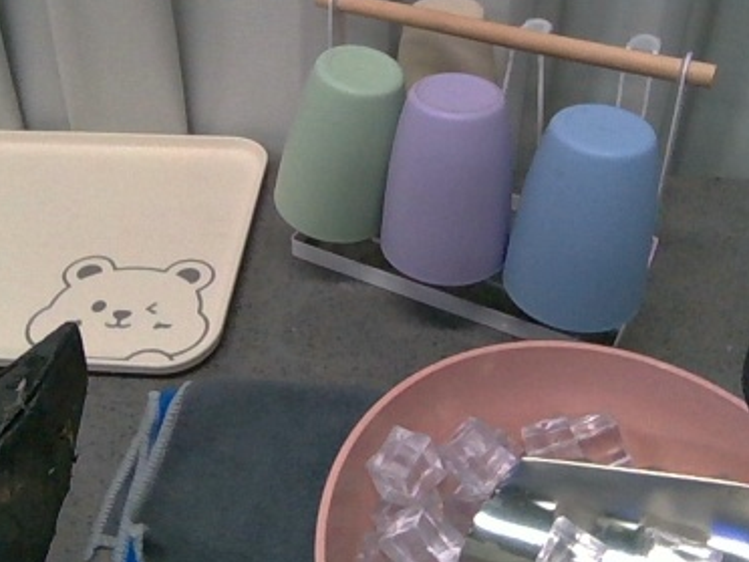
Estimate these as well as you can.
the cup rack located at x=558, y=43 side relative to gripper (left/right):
right
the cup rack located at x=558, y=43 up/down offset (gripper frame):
4.2 in down
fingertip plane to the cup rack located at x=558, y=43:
14.6 in
